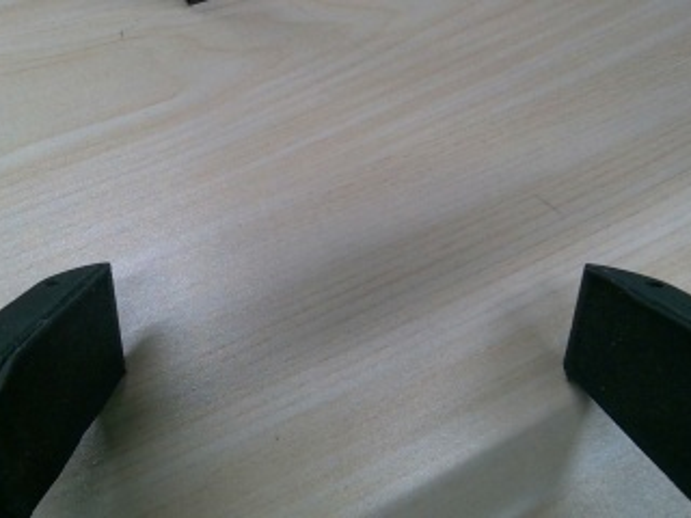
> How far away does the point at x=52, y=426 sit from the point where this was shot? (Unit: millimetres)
64 mm
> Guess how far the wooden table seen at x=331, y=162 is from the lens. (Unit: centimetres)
12.3 cm
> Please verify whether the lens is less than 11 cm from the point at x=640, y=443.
yes
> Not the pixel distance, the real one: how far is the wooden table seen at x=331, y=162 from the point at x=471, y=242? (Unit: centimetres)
4.1 cm
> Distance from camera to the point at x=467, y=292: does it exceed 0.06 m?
yes
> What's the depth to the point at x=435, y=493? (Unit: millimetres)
91 mm
